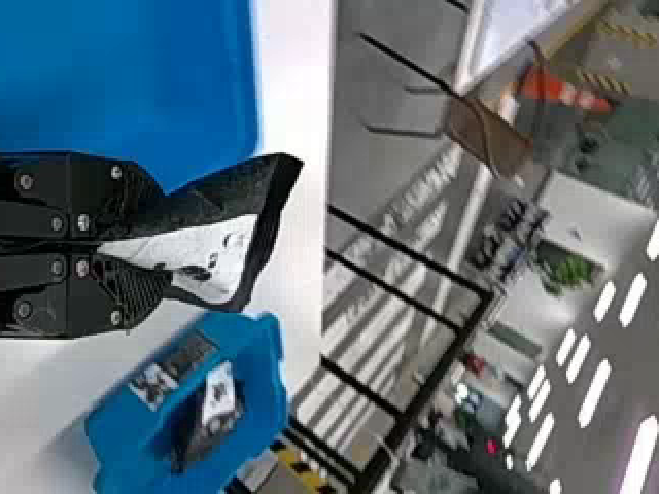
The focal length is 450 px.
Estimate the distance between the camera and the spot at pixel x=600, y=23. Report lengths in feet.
22.1 feet
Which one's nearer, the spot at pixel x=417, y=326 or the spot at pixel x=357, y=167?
the spot at pixel x=357, y=167
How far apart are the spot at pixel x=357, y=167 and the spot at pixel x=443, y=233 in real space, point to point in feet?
9.1 feet
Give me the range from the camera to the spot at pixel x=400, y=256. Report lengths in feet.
13.1 feet
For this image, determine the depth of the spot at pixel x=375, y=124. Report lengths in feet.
7.8 feet
